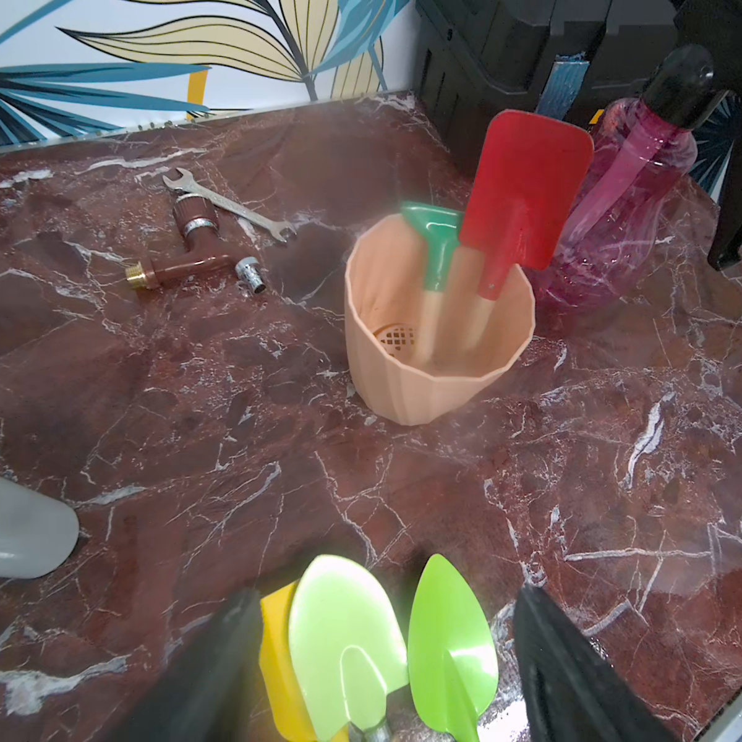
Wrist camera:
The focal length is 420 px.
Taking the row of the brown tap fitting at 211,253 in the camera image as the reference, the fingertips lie below it.
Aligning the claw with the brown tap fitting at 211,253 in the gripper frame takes 16.3 cm left and 0.3 cm up.
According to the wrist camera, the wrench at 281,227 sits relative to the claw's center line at 1.5 cm up.
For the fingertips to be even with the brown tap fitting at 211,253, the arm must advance 33.1 cm.
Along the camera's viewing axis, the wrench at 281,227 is 44.0 cm out.
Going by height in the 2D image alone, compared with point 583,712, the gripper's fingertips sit higher.
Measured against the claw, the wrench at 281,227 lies left.
